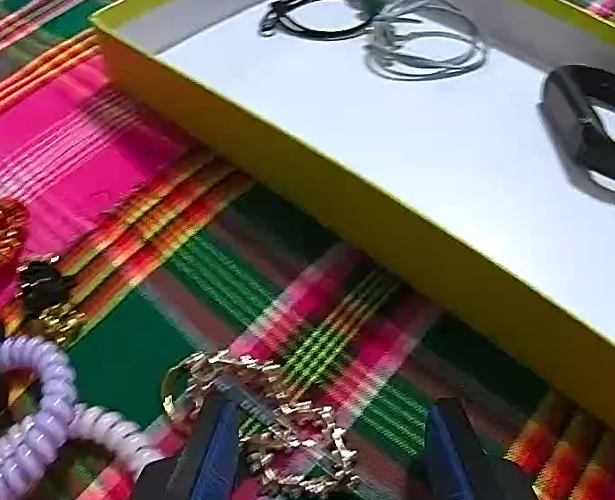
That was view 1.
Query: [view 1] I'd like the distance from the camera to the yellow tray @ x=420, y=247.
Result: 0.142 meters
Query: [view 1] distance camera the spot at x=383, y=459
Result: 0.129 meters
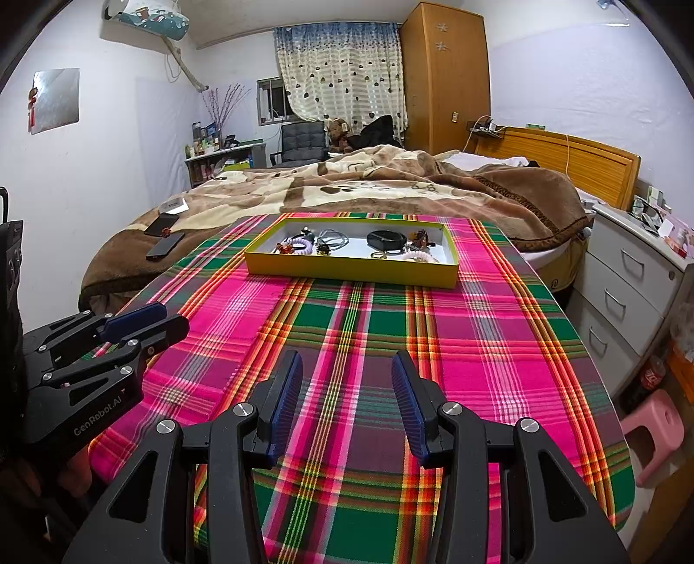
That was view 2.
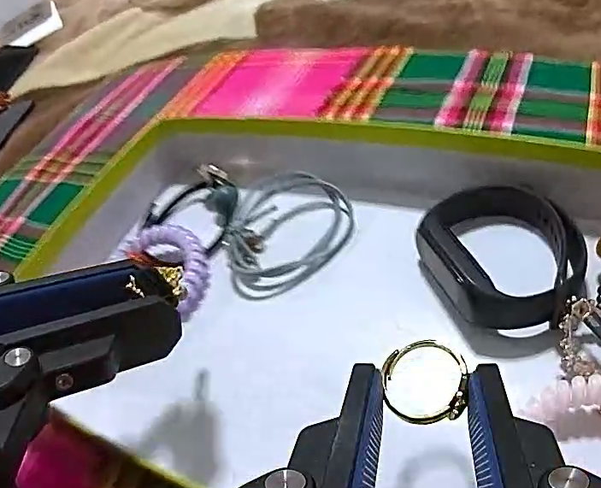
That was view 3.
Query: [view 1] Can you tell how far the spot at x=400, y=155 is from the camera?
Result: 0.192 meters
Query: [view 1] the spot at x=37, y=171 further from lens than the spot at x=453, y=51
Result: no
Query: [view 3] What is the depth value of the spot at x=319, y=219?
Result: 0.227 meters
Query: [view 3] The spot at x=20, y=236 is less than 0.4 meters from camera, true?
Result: yes
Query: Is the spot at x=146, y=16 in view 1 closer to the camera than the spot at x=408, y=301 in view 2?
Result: yes
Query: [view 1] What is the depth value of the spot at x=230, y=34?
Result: 0.250 meters
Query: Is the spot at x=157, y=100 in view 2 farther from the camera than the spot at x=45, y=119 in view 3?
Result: yes
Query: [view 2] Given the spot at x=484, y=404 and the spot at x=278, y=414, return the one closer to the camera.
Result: the spot at x=278, y=414
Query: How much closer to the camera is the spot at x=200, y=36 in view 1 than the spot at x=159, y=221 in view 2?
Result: 0.510 meters
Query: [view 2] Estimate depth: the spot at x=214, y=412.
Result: 0.177 meters
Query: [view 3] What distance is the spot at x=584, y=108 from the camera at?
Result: 0.238 meters
